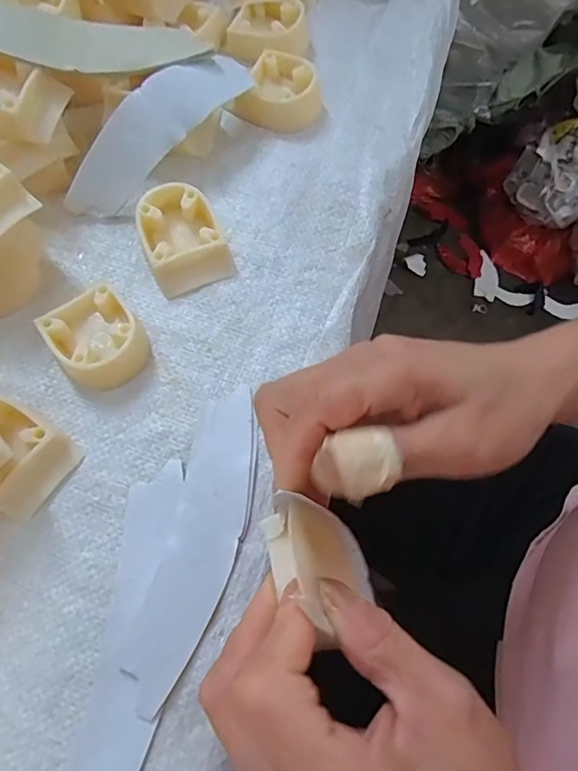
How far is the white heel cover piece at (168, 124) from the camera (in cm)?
30.6
